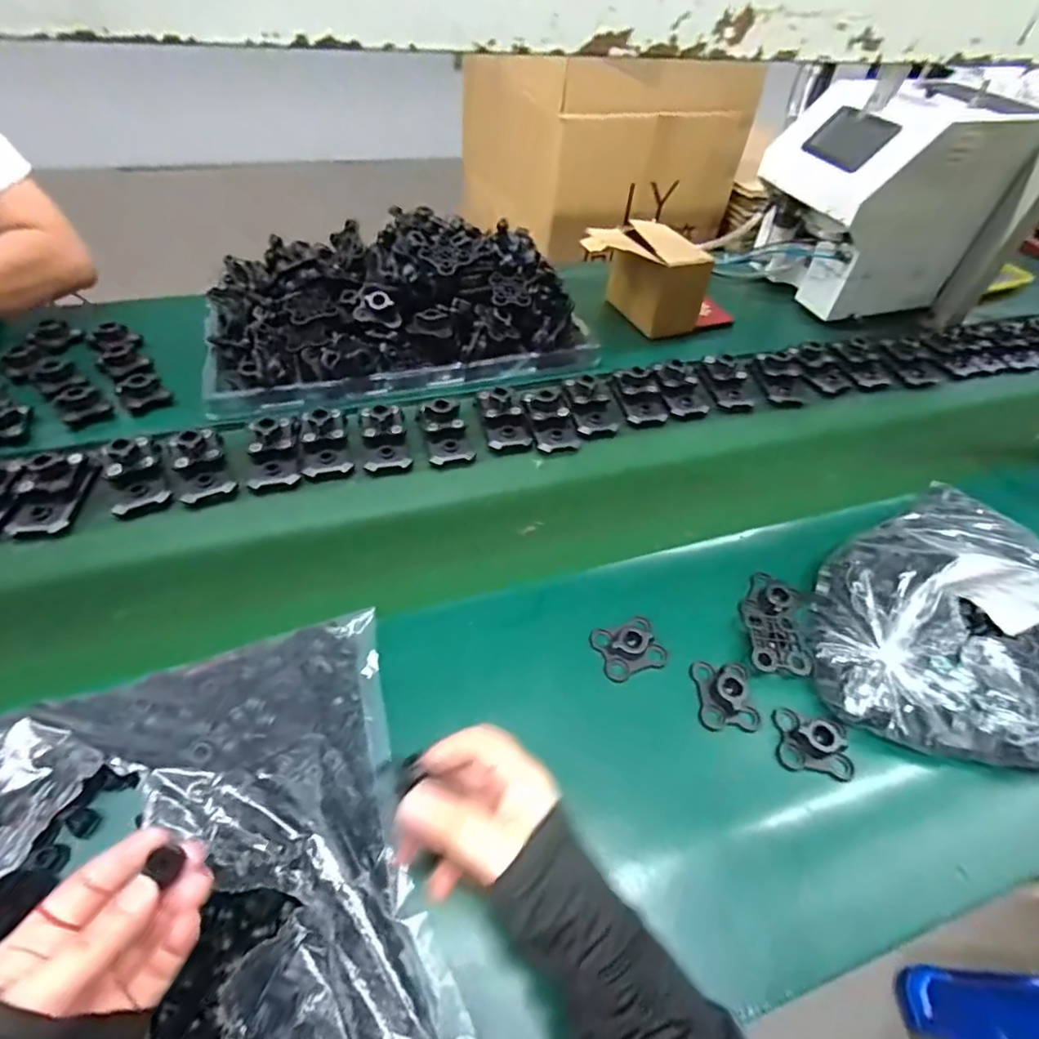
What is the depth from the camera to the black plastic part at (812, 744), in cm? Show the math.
Edges: (775, 750), (854, 766)
Real size across the view ≈ 6.7 cm
Size in pixels = √((854 - 775)² + (766 - 750)²) = 81 px
Focal length ≈ 550 px
Distance from the camera = focal length × real size / size in pixels = 550 × 6.7 / 81 = 45.5 cm
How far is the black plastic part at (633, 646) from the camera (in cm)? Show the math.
Edges: (603, 672), (665, 649)
Real size across the view ≈ 5.9 cm
Size in pixels = √((665 - 603)² + (672 - 649)²) = 66 px
Distance from the camera = focal length × real size / size in pixels = 550 × 5.9 / 66 = 49.2 cm
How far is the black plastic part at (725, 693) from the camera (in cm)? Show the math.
Edges: (697, 715), (760, 715)
Real size across the view ≈ 5.4 cm
Size in pixels = 760 - 697 = 63 px
Distance from the camera = focal length × real size / size in pixels = 550 × 5.4 / 63 = 47.1 cm
